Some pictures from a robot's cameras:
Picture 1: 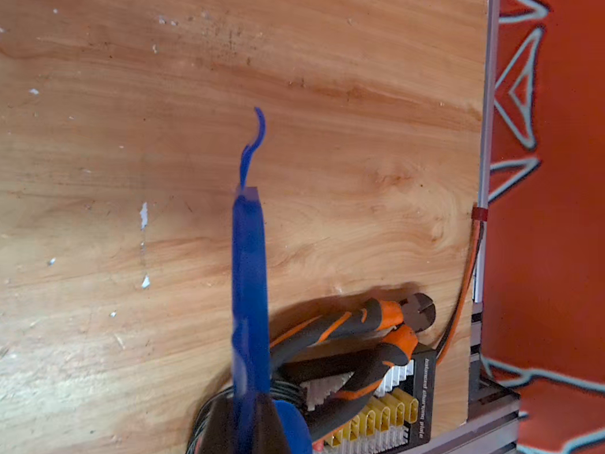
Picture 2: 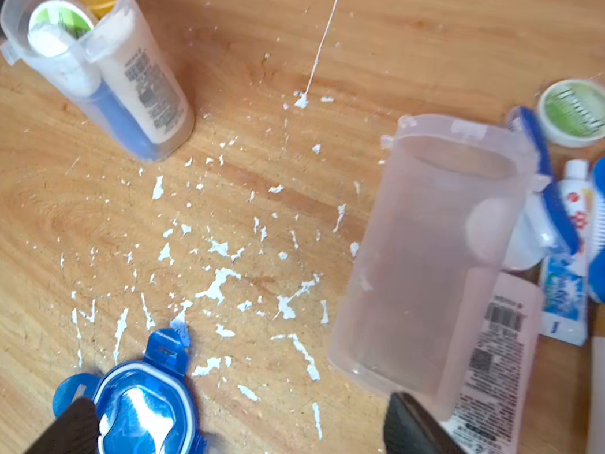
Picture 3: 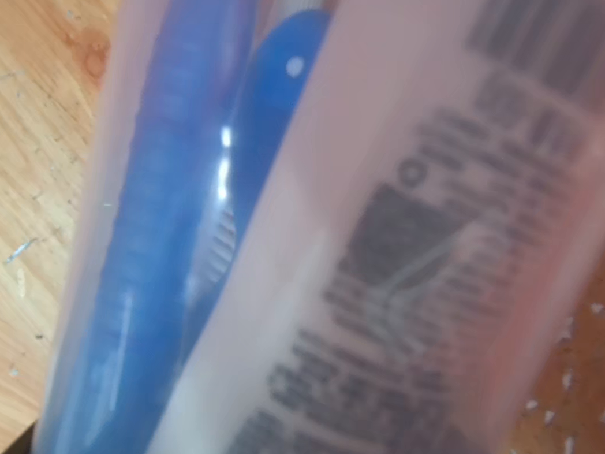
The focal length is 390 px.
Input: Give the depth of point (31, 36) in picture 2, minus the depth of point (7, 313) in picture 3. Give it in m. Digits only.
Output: 0.092
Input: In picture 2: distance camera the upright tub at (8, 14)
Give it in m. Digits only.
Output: 0.199
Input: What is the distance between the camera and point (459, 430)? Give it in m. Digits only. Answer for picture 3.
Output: 0.110
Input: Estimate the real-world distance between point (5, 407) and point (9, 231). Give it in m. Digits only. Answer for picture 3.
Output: 0.050
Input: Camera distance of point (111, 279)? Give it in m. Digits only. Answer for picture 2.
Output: 0.295
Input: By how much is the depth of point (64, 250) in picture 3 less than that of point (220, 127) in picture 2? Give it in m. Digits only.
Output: 0.221
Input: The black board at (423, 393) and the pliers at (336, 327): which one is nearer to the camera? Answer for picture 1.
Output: pliers
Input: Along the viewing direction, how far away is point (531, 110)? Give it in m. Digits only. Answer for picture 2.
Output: 0.304
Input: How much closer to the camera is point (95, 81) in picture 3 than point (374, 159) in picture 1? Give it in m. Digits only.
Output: 0.190
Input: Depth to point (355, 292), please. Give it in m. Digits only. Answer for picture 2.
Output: 0.274
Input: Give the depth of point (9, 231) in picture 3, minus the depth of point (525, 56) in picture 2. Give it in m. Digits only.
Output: -0.216
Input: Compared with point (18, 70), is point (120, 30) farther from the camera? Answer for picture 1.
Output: Yes.
